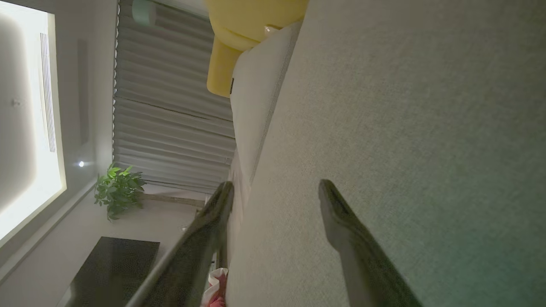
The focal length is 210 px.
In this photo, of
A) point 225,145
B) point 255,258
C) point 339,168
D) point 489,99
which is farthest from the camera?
point 225,145

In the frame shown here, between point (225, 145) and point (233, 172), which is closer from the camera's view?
point (233, 172)

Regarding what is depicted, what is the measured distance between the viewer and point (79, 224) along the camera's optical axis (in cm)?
283.7

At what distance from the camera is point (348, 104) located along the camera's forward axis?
181mm

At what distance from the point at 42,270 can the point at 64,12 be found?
2.980 m

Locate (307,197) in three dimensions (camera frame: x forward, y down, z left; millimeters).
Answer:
(214, 28, -35)

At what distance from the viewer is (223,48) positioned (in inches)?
99.87

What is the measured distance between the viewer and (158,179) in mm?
4101

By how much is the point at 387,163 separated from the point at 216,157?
4173mm

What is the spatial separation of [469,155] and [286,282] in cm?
20.1

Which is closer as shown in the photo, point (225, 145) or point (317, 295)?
point (317, 295)

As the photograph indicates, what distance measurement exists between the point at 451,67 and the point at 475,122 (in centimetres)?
3.4

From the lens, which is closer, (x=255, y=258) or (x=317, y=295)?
(x=317, y=295)

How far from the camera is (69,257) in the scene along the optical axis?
240.1 centimetres

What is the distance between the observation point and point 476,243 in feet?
0.296

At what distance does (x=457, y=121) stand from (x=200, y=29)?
3.949m

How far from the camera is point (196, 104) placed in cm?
364.5

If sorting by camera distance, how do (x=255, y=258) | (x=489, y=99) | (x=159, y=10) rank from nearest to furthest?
(x=489, y=99), (x=255, y=258), (x=159, y=10)

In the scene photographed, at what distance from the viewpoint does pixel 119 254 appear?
2.534 meters

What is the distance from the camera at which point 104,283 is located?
85.98 inches

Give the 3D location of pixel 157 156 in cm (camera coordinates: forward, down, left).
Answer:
(390.1, -26.7, 215.9)

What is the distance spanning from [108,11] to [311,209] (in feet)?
13.879

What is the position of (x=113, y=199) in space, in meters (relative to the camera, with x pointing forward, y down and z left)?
(3.083, 0.436, 2.381)
